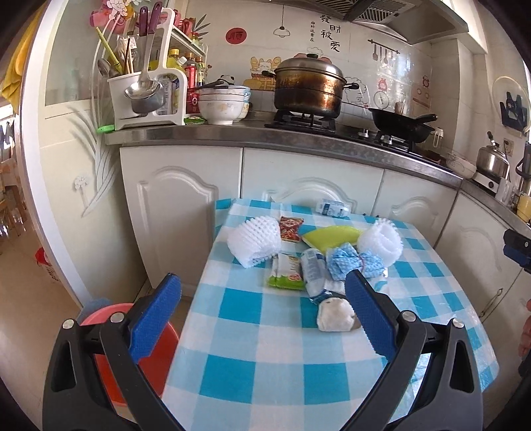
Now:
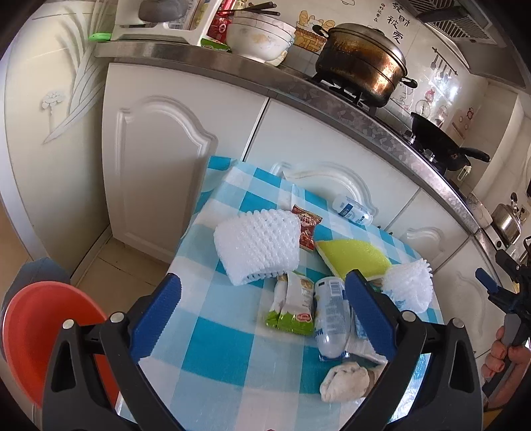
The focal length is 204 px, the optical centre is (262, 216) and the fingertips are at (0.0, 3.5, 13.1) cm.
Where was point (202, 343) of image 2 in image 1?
[229, 302]
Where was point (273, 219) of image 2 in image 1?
[258, 221]
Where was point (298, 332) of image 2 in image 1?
[294, 288]
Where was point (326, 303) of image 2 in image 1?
[306, 264]
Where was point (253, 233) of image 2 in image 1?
[247, 232]
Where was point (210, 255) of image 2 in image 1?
[227, 256]
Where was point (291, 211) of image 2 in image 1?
[279, 220]
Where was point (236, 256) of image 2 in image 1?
[240, 247]
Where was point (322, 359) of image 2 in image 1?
[312, 300]
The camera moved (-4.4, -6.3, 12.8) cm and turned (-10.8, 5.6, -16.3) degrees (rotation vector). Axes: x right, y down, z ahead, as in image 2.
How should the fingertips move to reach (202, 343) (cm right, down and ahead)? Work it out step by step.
In image 1: (229, 302)
Lens distortion: too large to triangulate
Depth by eye ≈ 14.7 cm
Right of the camera ≈ -5.2 cm
Down from the camera ≈ 11.1 cm
From the fingertips = (right, down, depth) - fingertips = (-5.2, 11.1, 14.7) - (0.0, 3.5, 13.1) = (-5.2, 7.6, 1.6) cm
Is that point where the fingertips would close? no
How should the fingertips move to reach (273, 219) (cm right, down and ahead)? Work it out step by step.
In image 1: (258, 221)
Lens distortion: small
Corrected for the turn = (258, 221) rotated by (10.8, -5.6, 16.3) degrees = (242, 178)
Parallax in y = 178 - 219 = -41 px
Pixels from centre = 178 - 216 = -38 px
Depth = (focal length * move down - pixels from centre * move ahead) / parallax = (204 * (-6.3) - (-38) * 12.8) / (-41) = (-1285.2 - (-486.4)) / (-41) = -798.8 / (-41) = 19.5 cm
Right of the camera = (x - centre x) * depth / focal length = (273 - 262) * 19.5 / 204 = 1.1 cm
Down from the camera = (y - centre y) * depth / focal length = (219 - 216) * 19.5 / 204 = 0.3 cm
From the fingertips = (right, down, depth) - fingertips = (1.1, 0.3, 19.5) - (0.0, 3.5, 13.1) = (1.1, -3.2, 6.4) cm
Is that point where the fingertips would close? no
